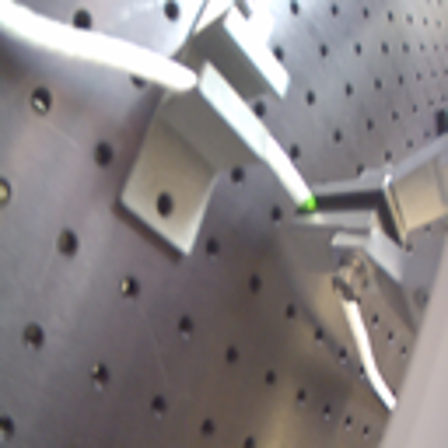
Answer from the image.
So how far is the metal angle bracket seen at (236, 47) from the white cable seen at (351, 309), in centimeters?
11.8
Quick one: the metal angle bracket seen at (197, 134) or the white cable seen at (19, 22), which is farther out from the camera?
metal angle bracket
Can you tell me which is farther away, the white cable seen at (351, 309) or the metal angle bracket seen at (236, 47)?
white cable
